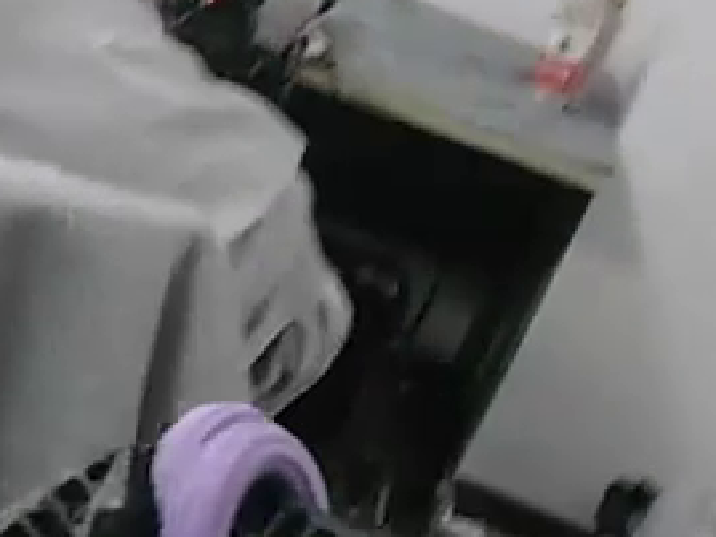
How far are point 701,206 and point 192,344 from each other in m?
1.376

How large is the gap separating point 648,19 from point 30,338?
1.597m

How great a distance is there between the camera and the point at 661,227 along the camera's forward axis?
6.307ft

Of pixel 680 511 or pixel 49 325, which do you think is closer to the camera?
pixel 49 325

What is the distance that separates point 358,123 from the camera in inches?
73.72

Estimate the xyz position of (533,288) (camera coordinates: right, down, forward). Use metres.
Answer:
(0.279, 0.032, 1.940)

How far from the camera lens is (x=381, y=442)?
216.3 cm

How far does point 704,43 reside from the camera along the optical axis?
1.880 m

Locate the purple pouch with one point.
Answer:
(211,455)

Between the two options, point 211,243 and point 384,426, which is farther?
point 384,426

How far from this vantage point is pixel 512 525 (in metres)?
2.107

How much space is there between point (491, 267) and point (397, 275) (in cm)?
15.3

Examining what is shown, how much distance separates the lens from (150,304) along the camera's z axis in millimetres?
599

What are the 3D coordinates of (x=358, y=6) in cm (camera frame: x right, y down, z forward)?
(0.0, -42.8, 195.5)

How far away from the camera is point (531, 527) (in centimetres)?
210.0

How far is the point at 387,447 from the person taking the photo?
2176 mm

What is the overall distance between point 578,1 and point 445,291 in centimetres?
51.6
